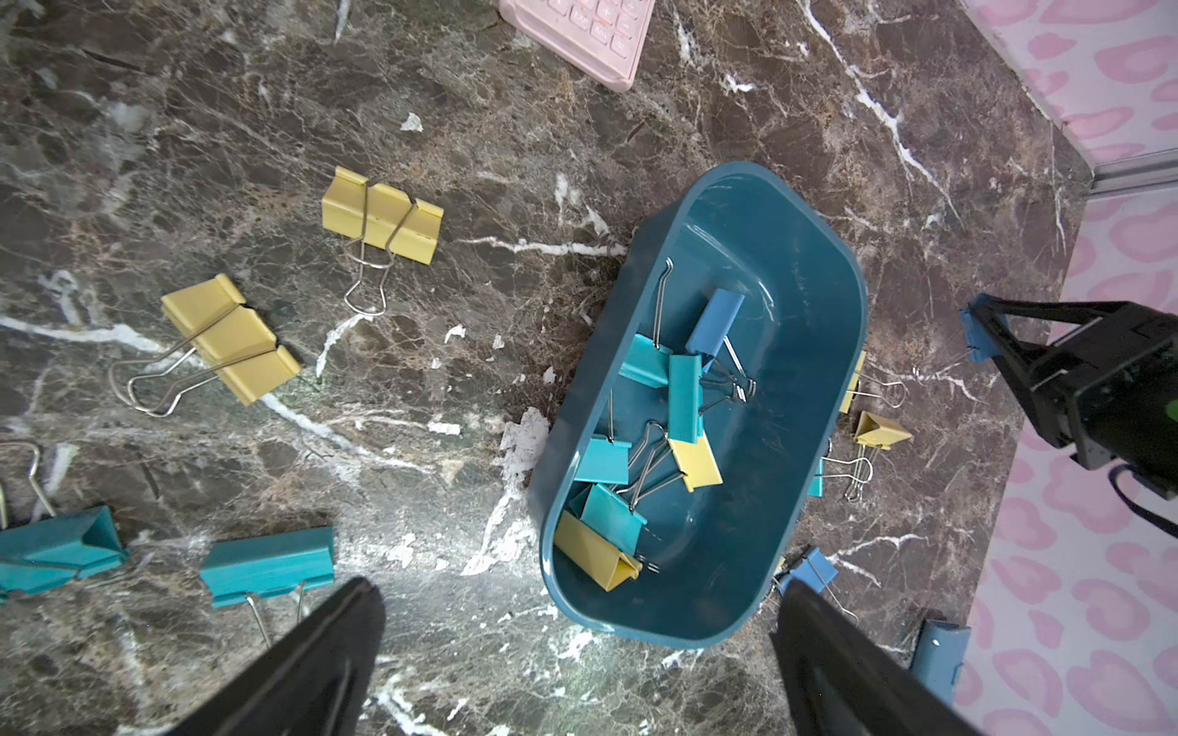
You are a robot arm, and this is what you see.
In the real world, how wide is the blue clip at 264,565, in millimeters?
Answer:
28 millimeters
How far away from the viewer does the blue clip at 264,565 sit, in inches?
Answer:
7.6 inches
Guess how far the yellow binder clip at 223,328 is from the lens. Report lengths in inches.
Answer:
7.0 inches
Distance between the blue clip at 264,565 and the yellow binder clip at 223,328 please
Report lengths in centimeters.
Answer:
10.4 centimeters
